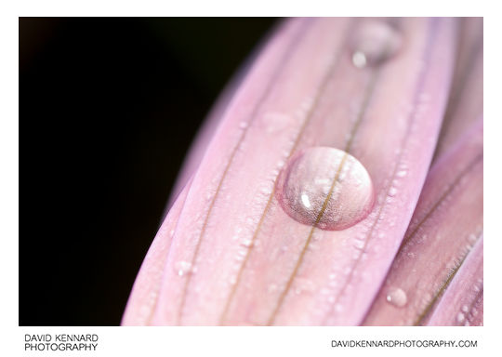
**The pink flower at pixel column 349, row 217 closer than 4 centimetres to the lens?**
Yes

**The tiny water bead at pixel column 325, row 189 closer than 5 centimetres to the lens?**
Yes

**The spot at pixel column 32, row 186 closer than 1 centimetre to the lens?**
No

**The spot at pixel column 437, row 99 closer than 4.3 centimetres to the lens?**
Yes

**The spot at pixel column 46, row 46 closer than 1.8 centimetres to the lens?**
No

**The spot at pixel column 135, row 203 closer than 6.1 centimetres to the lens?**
Yes

